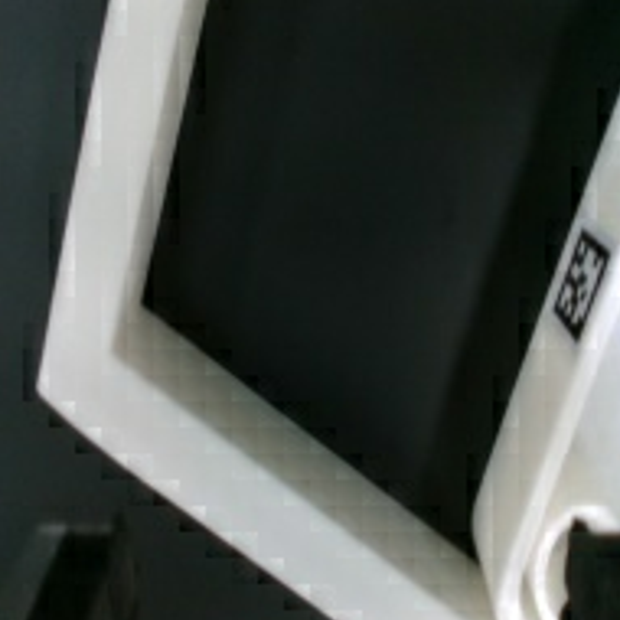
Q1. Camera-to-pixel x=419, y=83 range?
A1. about 18 centimeters

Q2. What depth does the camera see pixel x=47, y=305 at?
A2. about 20 centimeters

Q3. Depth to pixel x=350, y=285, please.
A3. about 20 centimeters

